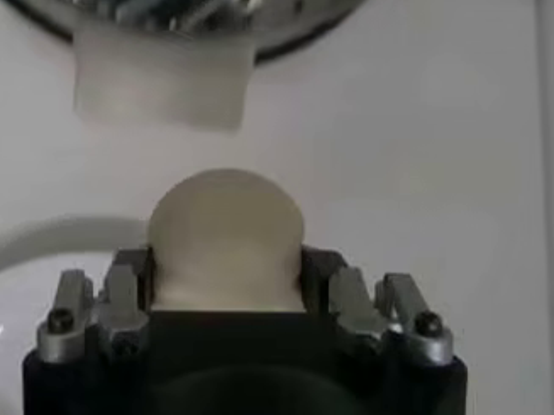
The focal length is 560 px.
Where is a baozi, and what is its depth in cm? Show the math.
Position in the image: (224, 237)
Endpoints: (148, 239), (302, 239)
Apparent size = 302 − 148 = 154 px
True size ≈ 6.3 cm
Depth = focal length × true size / apparent size = 560 × 6.3 / 154 = 22.9 cm
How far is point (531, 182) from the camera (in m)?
0.48
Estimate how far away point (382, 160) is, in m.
0.47
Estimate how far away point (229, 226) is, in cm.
22.5
